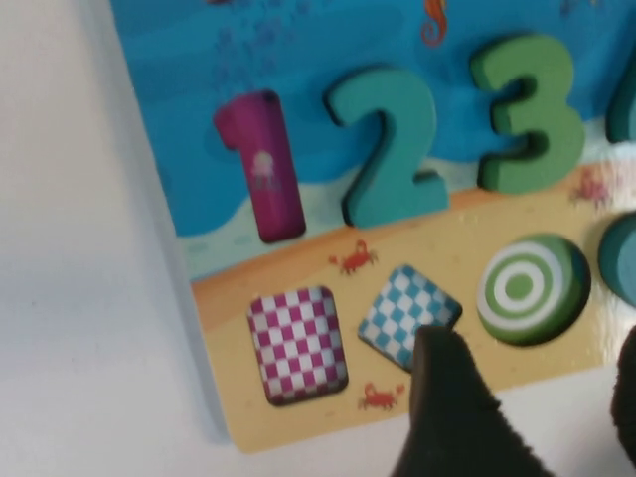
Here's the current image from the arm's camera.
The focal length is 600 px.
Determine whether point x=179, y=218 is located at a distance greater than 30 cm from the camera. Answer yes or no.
no
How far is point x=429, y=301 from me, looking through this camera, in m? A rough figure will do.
It's 0.18 m away.
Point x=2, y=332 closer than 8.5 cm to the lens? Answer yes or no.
no
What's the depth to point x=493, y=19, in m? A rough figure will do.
I'd estimate 0.15 m.
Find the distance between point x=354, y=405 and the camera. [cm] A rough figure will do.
It's 18 cm away.
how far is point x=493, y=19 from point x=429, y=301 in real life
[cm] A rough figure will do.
Straight line: 8 cm.
